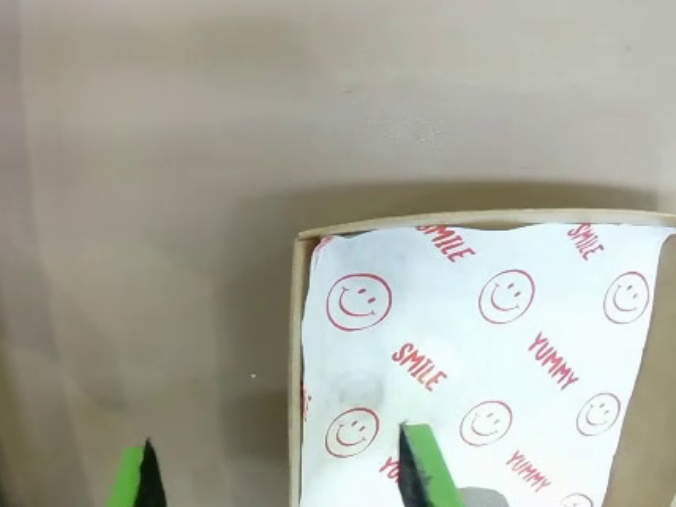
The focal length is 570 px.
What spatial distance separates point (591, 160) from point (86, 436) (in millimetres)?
175

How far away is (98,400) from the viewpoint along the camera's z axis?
0.158m

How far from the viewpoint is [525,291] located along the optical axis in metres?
0.164

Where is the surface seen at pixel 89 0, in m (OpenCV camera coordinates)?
(-0.062, -0.065, 0.126)

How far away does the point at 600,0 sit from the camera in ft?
0.468

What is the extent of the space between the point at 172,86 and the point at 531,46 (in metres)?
0.096

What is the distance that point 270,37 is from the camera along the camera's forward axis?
0.445 ft

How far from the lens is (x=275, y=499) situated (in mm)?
176

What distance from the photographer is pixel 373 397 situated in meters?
0.168

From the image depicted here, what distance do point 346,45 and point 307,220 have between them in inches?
1.85

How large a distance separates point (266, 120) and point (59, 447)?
0.396 feet

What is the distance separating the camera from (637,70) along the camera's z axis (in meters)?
0.150

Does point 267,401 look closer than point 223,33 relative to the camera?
No

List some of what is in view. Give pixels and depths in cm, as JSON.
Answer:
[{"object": "empty box", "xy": [504, 420], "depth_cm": 17.8}]

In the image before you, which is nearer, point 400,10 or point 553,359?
point 400,10

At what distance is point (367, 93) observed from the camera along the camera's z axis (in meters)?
0.143

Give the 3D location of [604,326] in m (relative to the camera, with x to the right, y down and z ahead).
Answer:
(0.087, 0.023, 0.172)

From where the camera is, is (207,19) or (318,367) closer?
(207,19)
